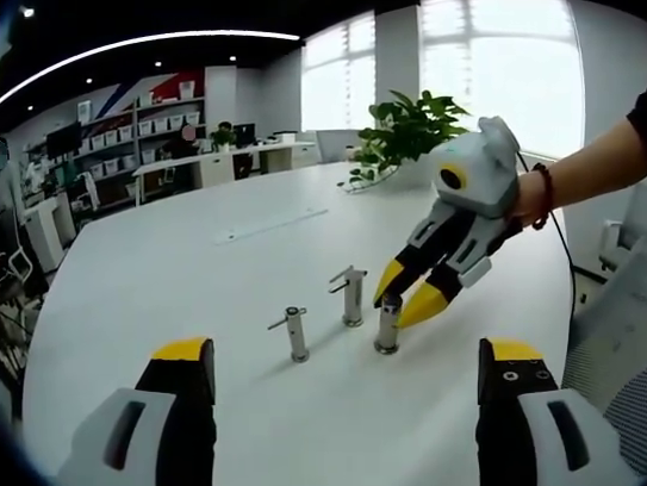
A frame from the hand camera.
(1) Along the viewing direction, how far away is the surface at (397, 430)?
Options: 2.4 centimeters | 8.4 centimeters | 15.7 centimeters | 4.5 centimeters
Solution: 15.7 centimeters
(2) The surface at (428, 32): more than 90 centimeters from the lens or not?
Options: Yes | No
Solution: Yes
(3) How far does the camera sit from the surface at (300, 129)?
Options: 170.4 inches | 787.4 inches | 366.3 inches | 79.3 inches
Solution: 170.4 inches
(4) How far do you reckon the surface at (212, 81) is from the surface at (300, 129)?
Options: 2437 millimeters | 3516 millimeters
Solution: 2437 millimeters
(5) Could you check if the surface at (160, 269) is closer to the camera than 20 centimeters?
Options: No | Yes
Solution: No
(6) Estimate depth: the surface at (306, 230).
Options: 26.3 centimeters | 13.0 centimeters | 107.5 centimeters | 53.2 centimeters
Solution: 53.2 centimeters
